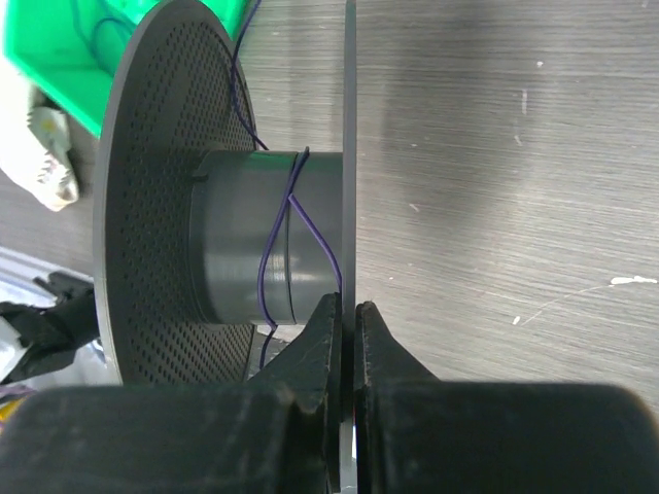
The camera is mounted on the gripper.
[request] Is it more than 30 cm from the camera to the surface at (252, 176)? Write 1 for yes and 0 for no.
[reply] 0
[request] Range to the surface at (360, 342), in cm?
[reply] 10.2
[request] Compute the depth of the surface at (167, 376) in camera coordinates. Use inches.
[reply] 5.9
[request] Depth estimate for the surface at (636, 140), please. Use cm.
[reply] 27.4
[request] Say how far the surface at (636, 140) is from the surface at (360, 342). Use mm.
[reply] 273
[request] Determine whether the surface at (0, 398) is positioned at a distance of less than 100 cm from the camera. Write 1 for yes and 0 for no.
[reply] 1
